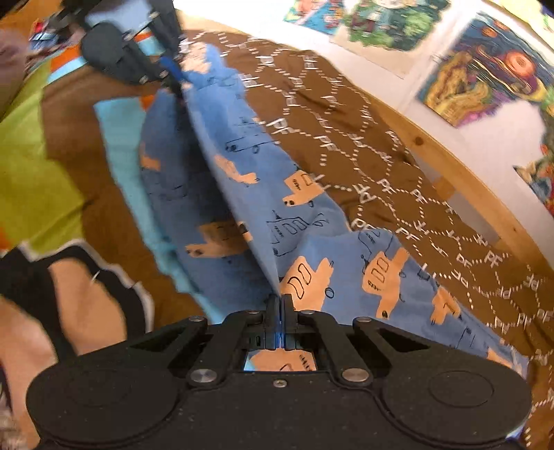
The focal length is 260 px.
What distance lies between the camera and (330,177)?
36.9cm

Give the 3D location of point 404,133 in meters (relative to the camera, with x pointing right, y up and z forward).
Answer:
(0.278, 0.237, 0.493)

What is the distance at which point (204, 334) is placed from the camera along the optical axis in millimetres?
84

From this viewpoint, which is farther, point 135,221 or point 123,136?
point 123,136

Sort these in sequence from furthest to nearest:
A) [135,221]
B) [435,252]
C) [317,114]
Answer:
[317,114] → [435,252] → [135,221]

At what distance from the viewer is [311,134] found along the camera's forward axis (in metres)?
0.383

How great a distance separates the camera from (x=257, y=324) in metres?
0.099

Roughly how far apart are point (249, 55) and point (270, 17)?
23.07 inches

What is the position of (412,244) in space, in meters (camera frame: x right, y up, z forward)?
(0.181, -0.007, 0.321)

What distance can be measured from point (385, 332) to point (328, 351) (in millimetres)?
26

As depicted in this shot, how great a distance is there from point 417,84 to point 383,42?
16.0cm

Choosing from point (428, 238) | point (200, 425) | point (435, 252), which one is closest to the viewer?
point (200, 425)

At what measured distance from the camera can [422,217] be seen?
0.421m

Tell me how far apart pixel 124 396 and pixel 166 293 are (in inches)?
5.56

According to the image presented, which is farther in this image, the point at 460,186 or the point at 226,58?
the point at 460,186

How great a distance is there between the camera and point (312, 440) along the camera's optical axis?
0.119ft

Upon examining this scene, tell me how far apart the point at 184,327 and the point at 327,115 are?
0.452m

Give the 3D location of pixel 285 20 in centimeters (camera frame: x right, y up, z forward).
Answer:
(2.1, 76.0, 65.8)

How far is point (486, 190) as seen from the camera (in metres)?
0.404

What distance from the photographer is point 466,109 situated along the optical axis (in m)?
0.431

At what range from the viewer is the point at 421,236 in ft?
1.161

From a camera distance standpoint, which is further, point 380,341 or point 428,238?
point 428,238

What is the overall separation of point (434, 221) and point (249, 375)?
47.7cm
